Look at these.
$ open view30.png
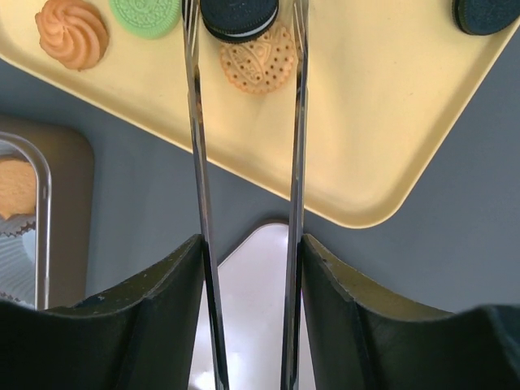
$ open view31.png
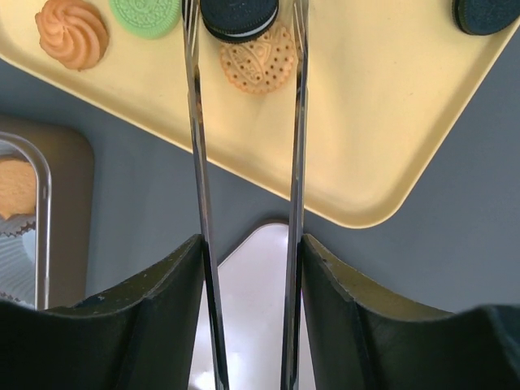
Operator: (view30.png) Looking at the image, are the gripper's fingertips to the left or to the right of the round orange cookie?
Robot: right
